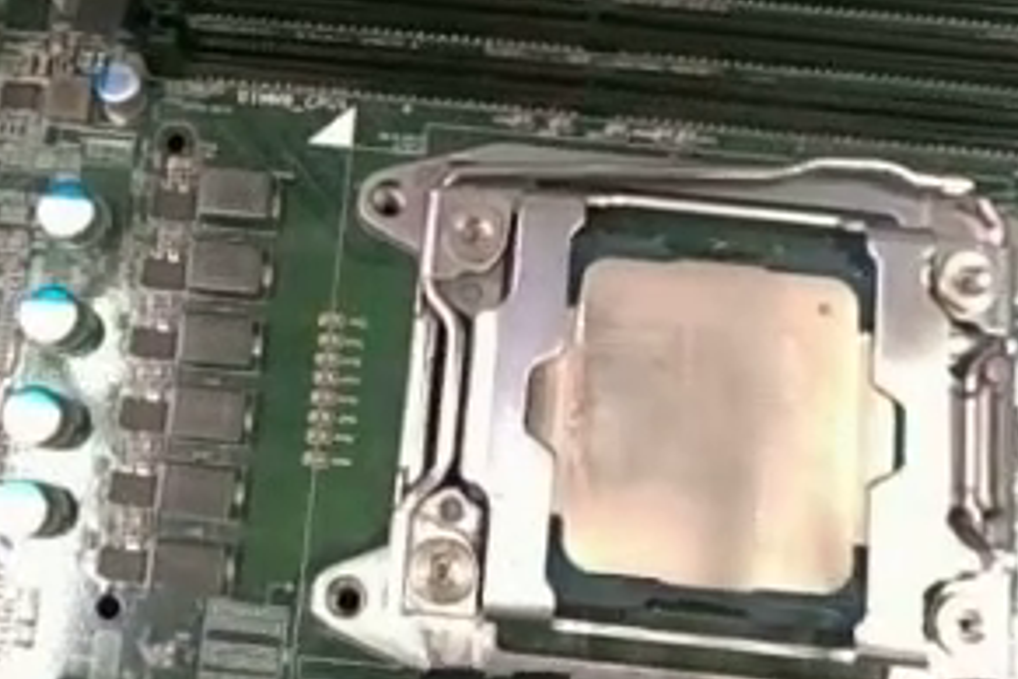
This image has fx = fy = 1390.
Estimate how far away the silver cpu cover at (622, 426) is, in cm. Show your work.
Physical size ~ 8.3 cm
Endpoints: (407, 418), (1015, 443)
Size in pixels = sqrt((1015 - 407)**2 + (443 - 418)**2) = 609 px
Distance from the camera = focal length * physical size / size in pixels = 1390 * 8.3 / 609 = 18.9 cm
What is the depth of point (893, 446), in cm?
18.7
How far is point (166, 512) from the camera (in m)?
0.189
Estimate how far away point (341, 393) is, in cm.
19.5
